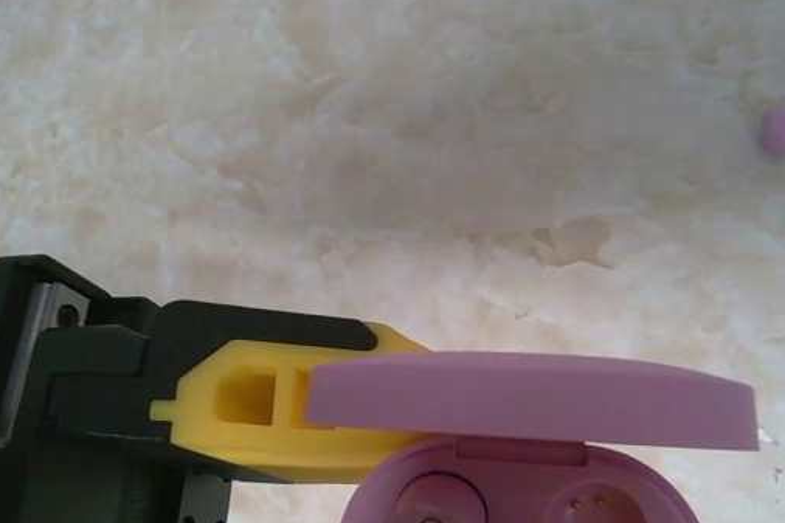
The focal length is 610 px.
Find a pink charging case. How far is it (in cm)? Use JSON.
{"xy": [625, 514], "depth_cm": 9.5}
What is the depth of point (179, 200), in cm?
41.7
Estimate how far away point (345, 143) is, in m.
0.372
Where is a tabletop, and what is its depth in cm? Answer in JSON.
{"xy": [385, 155], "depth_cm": 36.1}
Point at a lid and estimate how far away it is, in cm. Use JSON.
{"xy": [525, 404], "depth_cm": 6.9}
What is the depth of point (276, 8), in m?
0.398
